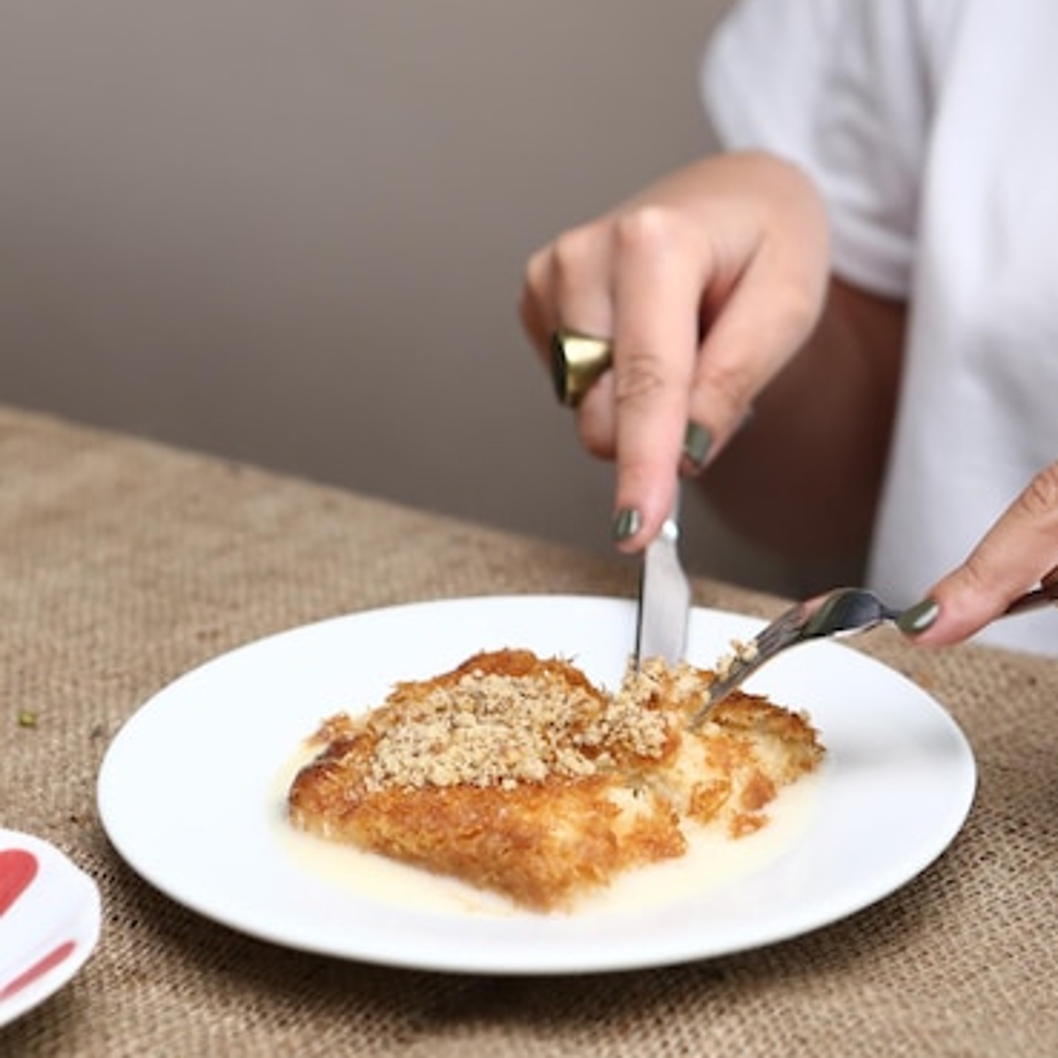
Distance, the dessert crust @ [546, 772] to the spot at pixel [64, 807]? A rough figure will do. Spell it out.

fifteen centimetres

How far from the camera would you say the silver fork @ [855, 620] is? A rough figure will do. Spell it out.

ninety-seven centimetres

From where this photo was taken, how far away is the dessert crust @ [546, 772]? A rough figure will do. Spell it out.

ninety-three centimetres

